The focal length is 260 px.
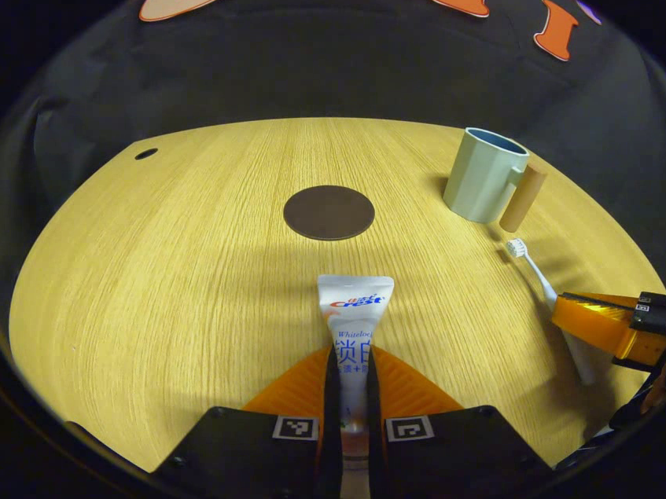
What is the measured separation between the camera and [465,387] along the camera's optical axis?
0.414ft

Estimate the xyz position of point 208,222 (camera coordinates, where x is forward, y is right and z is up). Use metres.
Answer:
(0.232, -0.126, 0.030)

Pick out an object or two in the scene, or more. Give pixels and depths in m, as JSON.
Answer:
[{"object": "tube", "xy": [352, 324], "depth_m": 0.139}, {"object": "toothbrush", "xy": [533, 269], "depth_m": 0.179}, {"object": "coaster", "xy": [329, 213], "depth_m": 0.242}, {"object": "cup", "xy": [483, 174], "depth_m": 0.204}]

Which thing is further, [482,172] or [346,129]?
[346,129]

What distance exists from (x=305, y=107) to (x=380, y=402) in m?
0.625

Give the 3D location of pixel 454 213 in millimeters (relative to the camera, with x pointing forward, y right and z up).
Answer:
(256, 135, 46)

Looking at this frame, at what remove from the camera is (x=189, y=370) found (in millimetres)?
131

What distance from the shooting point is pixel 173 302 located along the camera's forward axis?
0.166 m

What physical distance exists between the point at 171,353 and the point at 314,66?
0.600m

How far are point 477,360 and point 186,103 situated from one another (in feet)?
2.386

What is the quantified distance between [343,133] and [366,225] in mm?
284

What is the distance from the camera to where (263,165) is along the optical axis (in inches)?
12.50

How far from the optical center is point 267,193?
0.268m

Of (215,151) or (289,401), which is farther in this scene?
(215,151)

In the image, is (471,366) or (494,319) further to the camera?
(494,319)

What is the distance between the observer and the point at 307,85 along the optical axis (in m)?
0.452

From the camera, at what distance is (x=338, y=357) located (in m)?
0.122

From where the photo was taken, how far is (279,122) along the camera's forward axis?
46.4cm
